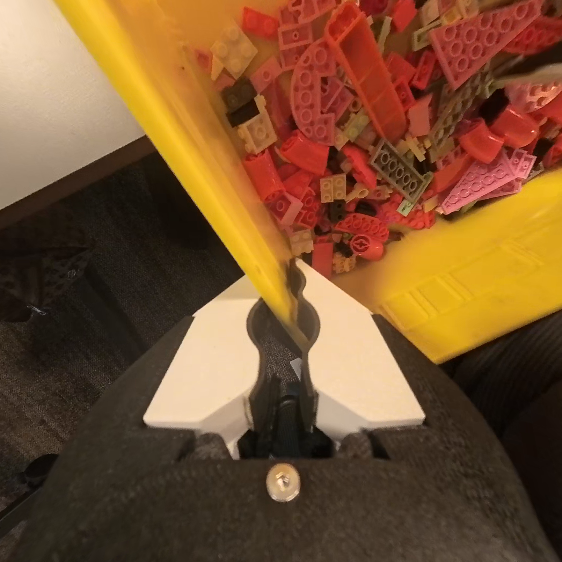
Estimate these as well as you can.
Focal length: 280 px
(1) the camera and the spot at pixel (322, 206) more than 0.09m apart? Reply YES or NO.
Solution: YES
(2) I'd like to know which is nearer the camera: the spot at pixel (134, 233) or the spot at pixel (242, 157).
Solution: The spot at pixel (242, 157) is closer.
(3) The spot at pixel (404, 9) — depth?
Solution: Roughly 0.142m.
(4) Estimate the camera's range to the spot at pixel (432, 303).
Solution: Maybe 0.182m.
